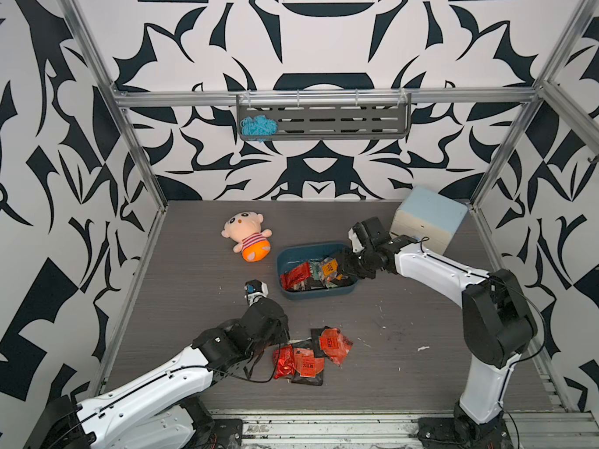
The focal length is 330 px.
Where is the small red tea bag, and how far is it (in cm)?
(294, 279), 98.4 cm
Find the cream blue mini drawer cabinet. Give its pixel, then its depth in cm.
(437, 217), 100.7 cm
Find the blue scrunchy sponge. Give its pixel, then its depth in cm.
(258, 126), 92.0 cm
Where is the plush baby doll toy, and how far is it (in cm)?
(244, 227), 104.7 cm
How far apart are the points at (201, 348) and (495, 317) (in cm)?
46.7
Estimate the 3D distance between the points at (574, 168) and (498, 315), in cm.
54.8
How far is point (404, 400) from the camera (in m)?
0.809
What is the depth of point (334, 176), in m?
1.164
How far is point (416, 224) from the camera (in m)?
1.009
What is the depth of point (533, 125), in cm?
98.1
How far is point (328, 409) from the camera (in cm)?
79.7
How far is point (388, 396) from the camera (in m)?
0.812
